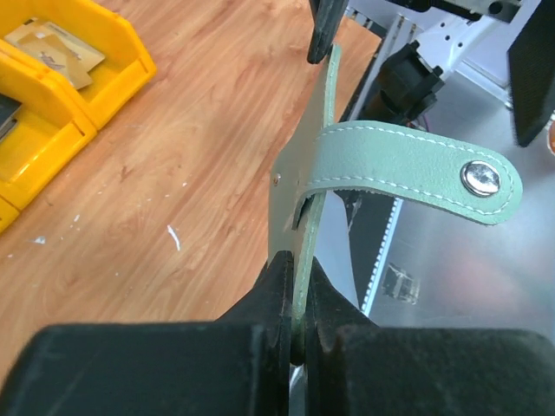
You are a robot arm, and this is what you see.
Of the two, the spot at pixel 161,75 and the spot at pixel 60,160, the farther is the spot at pixel 161,75.
Looking through the camera, the spot at pixel 377,198 is about 556 millimeters away.
Out of the spot at pixel 144,214 and the spot at pixel 9,290, the one further from the camera is the spot at pixel 144,214.
From where the picture was taken, the spot at pixel 413,221 is about 561 millimeters away.
The straight-line distance between the spot at pixel 60,160 and the spot at pixel 413,221 is 470 millimeters.
The depth of the spot at pixel 194,212 is 469 millimeters.
The Euclidean distance from the spot at pixel 377,198 to the spot at pixel 144,214 measures 325 millimeters.
